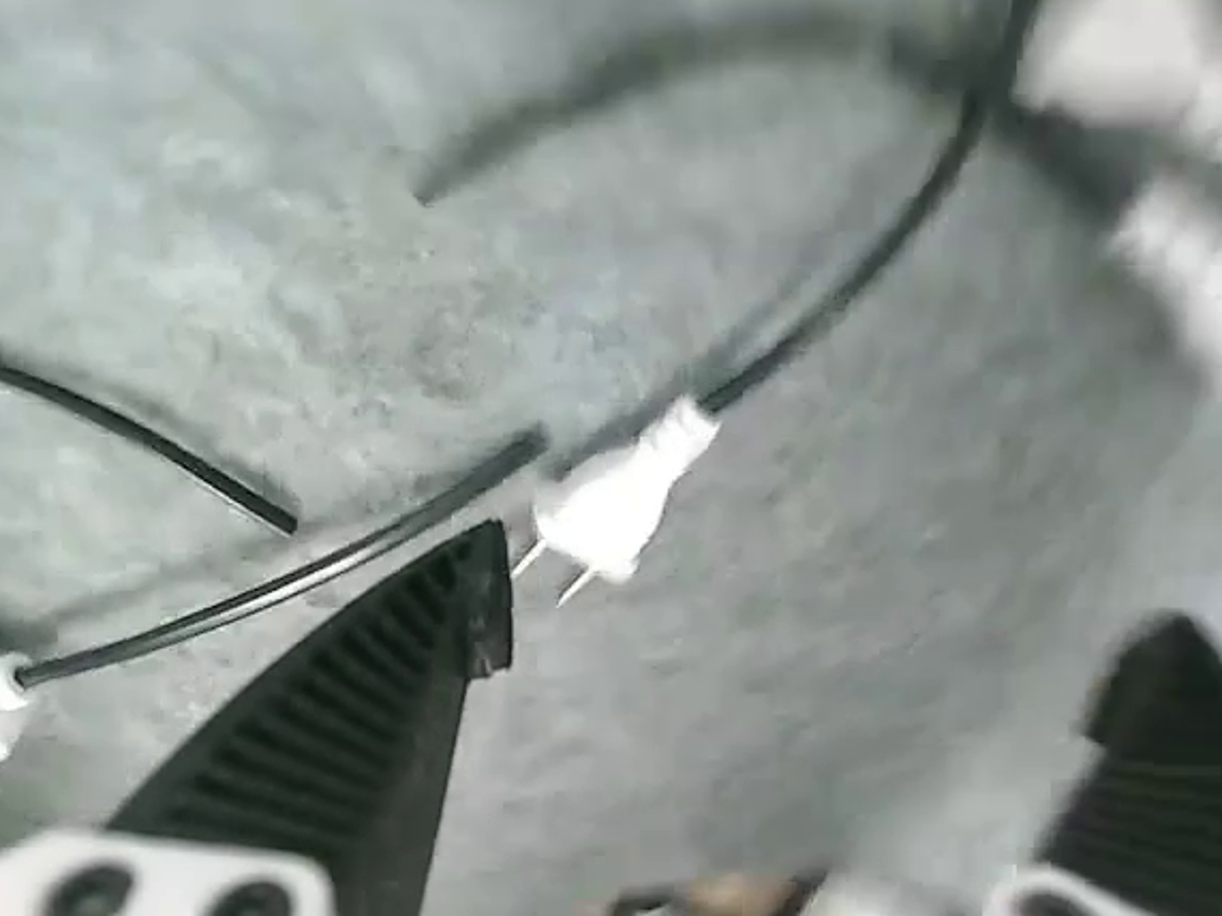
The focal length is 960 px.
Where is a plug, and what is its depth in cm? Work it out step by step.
Location: (598, 518)
Edge pixels: (573, 471), (658, 521)
Size in the image = sqrt((658 - 573)^2 + (521 - 471)^2) = 99 px
Real size: about 2.1 cm
Distance = focal length * real size / size in the image = 960 * 2.1 / 99 = 20.4 cm
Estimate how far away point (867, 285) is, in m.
0.18
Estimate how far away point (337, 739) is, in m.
0.09
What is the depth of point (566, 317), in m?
0.18
